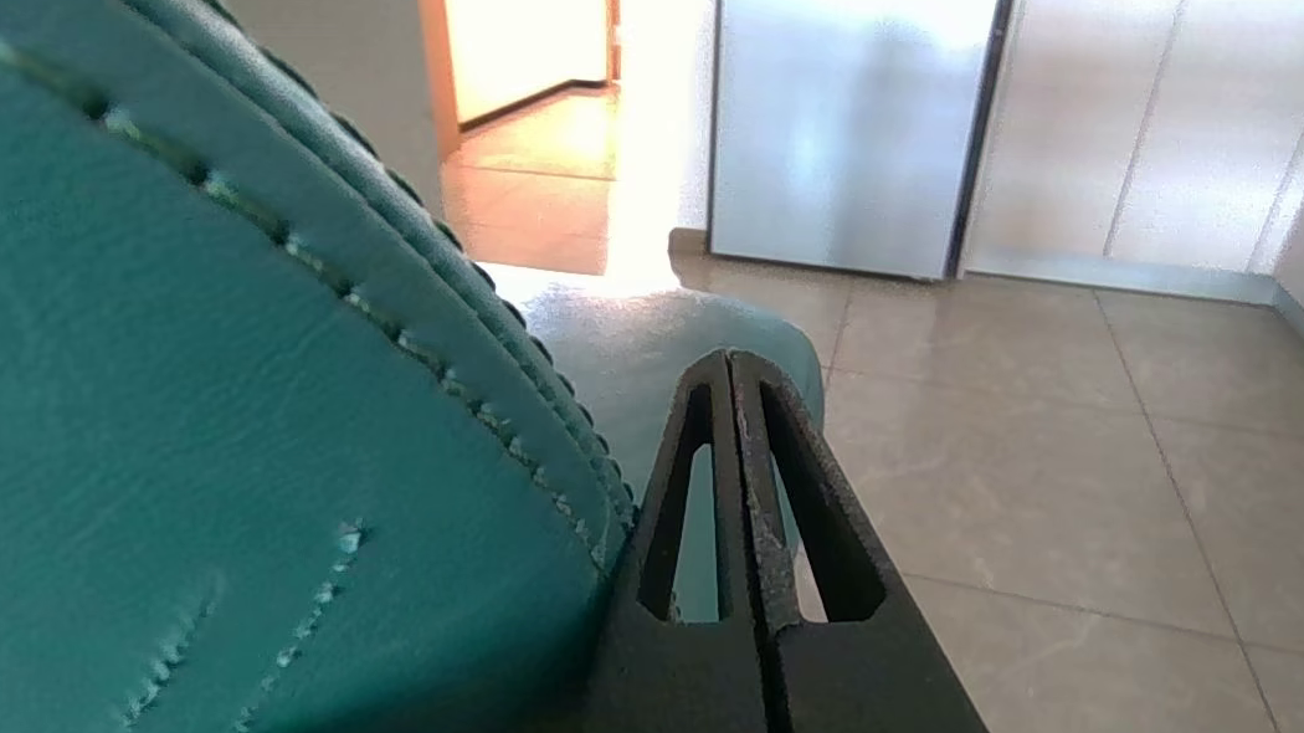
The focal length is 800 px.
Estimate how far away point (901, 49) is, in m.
1.811
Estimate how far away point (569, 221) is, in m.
2.448
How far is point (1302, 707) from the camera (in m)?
0.974
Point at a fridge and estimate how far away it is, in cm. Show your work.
Position in the image: (857, 40)
Edge pixels: (714, 108), (984, 121)
Apparent size = sqrt((984 - 714)^2 + (121 - 108)^2) = 270 px
Actual size ≈ 65.1 cm
Distance = focal length * actual size / apparent size = 800 * 65.1 / 270 = 192.9 cm
